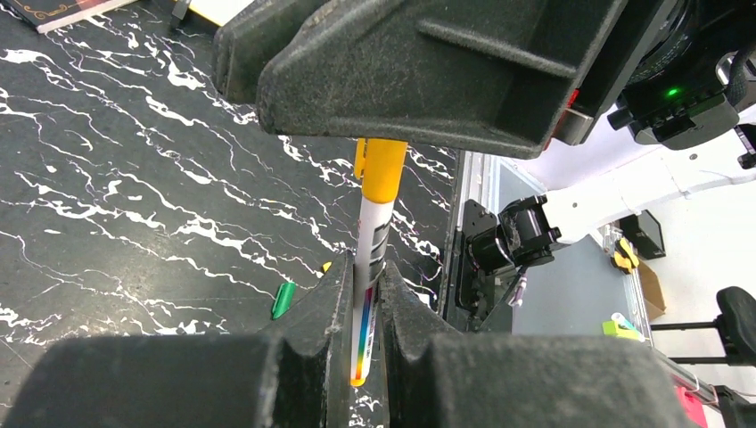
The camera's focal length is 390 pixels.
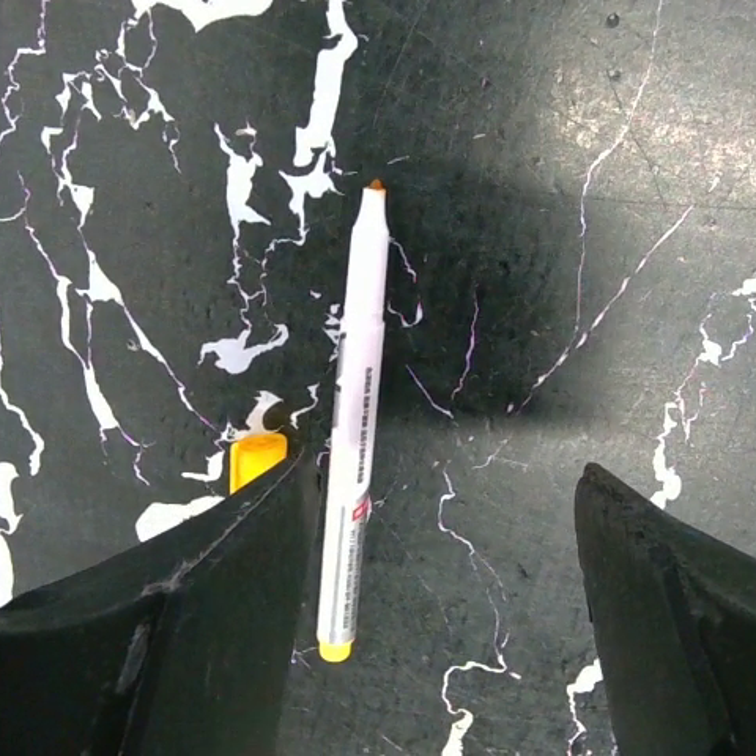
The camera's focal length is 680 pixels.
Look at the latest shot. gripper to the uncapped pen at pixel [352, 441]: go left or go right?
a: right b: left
b

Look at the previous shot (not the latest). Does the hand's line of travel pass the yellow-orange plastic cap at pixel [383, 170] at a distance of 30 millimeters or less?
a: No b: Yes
a

